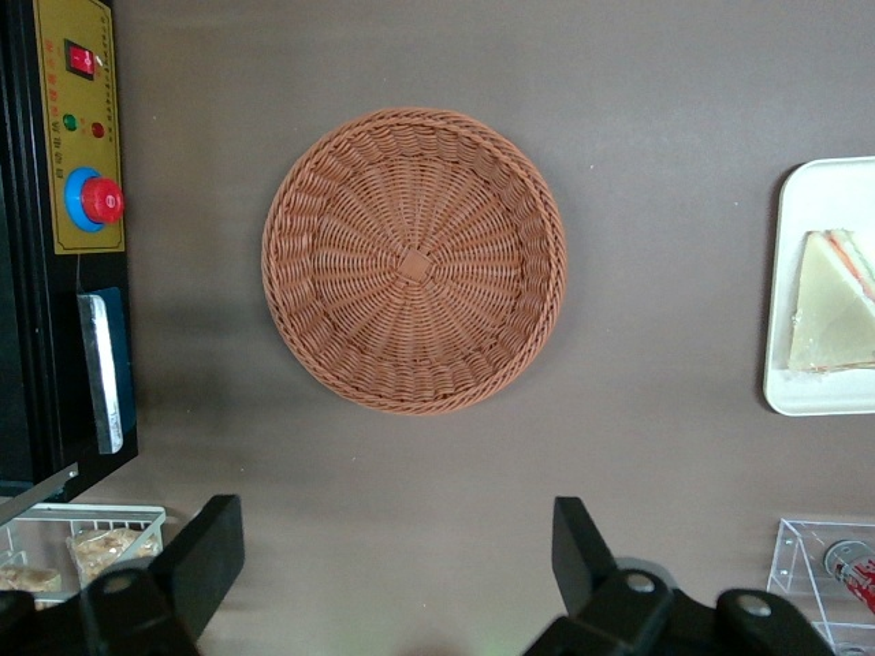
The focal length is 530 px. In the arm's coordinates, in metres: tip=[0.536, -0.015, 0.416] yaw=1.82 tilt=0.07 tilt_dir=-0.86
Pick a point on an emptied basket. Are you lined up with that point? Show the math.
Emptied basket: at (412, 260)
Where the gripper would land: (449, 310)
Offset right in the image ≈ -0.038 m
Offset up in the image ≈ 0.053 m
Image right, in the arm's axes = (cos(yaw), sin(yaw)) = (cos(1.82), sin(1.82)) = (-0.247, 0.969)
Image up, in the arm's axes = (-sin(yaw), cos(yaw)) = (-0.969, -0.247)
Move = offset right · image right + offset up · image up = -0.038 · (-0.247, 0.969) + 0.053 · (-0.969, -0.247) = (-0.042, -0.050) m
Goal = tip + move = (0.536, -0.015) + (-0.042, -0.050) = (0.494, -0.065) m
Length of the move = √((-0.042)² + (-0.050)²) = 0.065 m
Lined up (within 0.02 m)? 0.065 ≥ 0.02, so no
